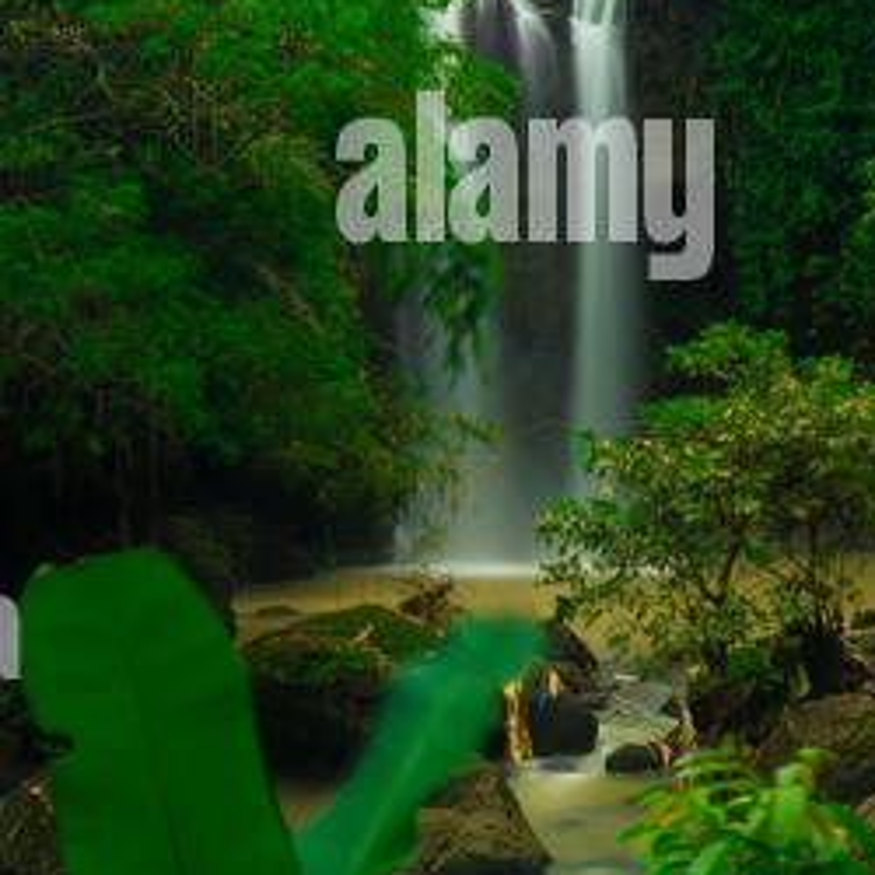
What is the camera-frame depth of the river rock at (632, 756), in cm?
910.9
